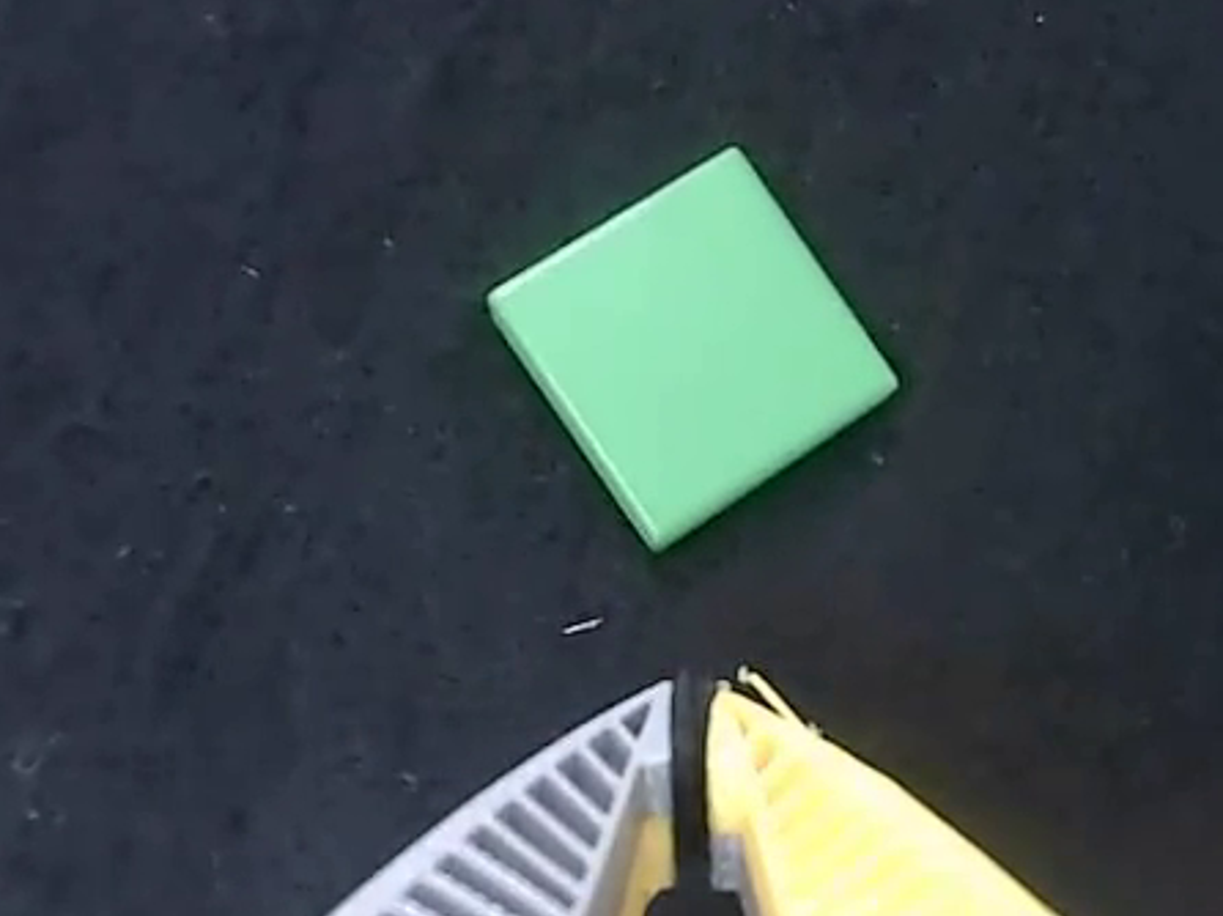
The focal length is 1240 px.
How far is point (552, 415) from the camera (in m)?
0.148
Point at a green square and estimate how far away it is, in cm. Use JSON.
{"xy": [695, 349], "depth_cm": 14.4}
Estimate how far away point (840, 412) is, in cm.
14.6
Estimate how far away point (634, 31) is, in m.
0.155
